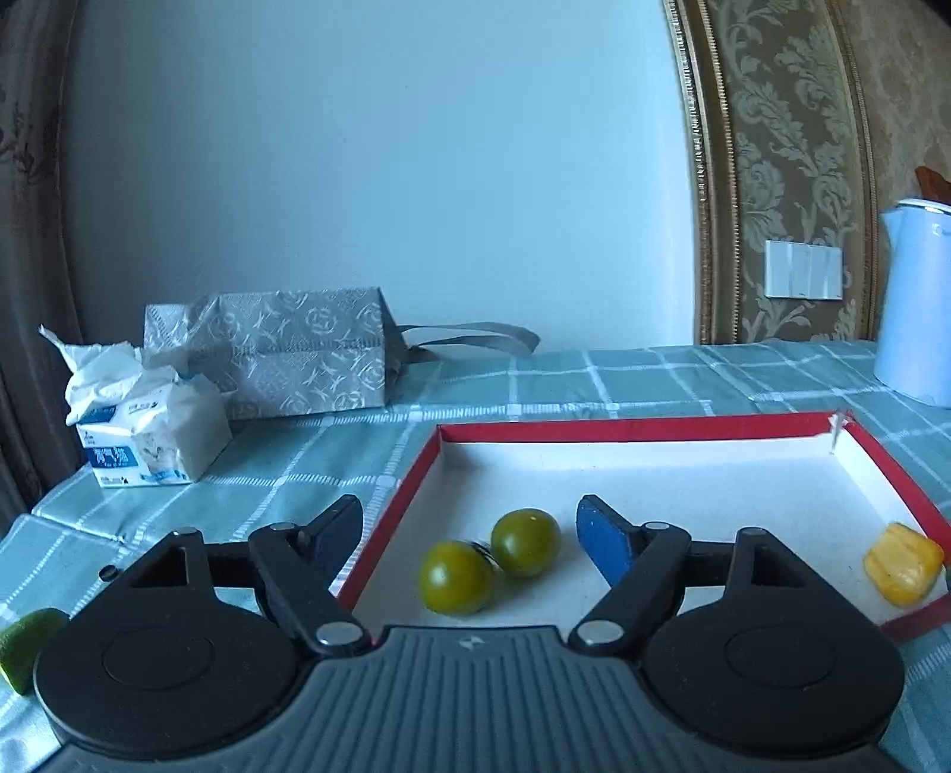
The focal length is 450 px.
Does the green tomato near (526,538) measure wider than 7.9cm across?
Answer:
no
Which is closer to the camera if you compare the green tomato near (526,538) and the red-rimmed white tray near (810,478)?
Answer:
The green tomato.
